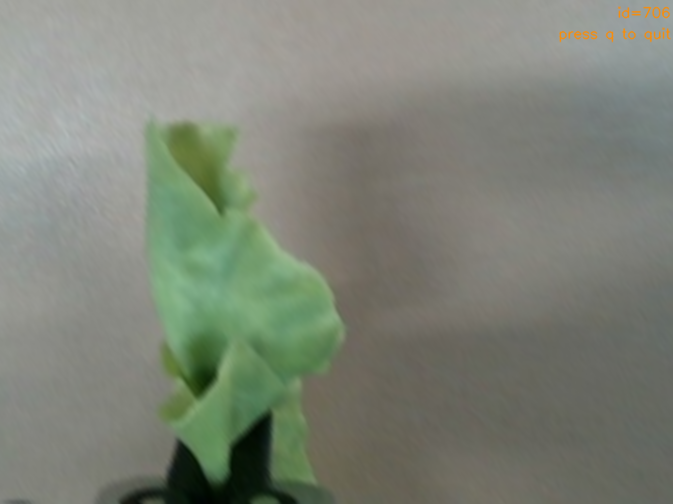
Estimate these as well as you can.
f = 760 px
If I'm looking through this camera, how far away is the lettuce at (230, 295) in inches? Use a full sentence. From the lens, the lettuce at (230, 295) is about 5.6 inches away.
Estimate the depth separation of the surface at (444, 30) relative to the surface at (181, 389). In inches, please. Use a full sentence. The extra depth of the surface at (444, 30) over the surface at (181, 389) is 2.3 inches.
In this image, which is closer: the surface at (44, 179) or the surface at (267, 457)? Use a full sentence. Looking at the surface at (44, 179) and the surface at (267, 457), the camera sits closer to the surface at (267, 457).
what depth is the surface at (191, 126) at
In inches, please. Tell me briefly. The surface at (191, 126) sits 5.9 inches from the camera.
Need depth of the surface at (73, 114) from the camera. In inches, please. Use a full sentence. Along the camera's viewing axis, the surface at (73, 114) is 8.2 inches out.
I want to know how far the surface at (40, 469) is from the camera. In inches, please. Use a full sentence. In this image, the depth of the surface at (40, 469) is roughly 8.8 inches.
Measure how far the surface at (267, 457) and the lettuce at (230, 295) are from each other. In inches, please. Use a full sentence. From the surface at (267, 457) to the lettuce at (230, 295) it is 1.2 inches.
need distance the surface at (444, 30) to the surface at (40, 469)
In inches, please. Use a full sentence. The distance from the surface at (444, 30) to the surface at (40, 469) is 6.8 inches.
